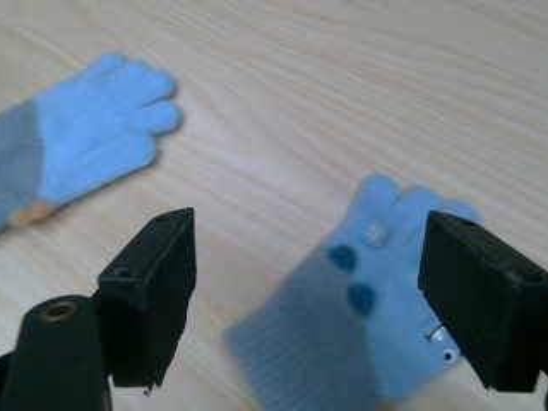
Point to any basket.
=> I can't tell, because I don't see any basket.
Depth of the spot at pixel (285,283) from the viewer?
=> about 16.8cm
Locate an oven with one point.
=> I'd need a view that shows the oven, and this one doesn't.
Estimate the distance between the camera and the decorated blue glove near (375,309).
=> about 15.8cm
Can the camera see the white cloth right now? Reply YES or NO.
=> NO
